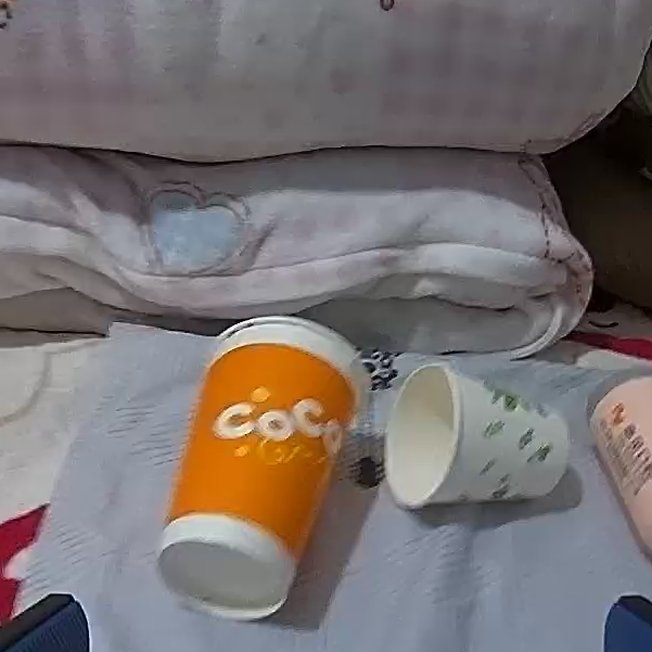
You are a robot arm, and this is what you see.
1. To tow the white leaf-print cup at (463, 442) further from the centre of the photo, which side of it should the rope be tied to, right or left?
Right.
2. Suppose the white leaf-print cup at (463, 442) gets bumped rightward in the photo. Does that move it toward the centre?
No.
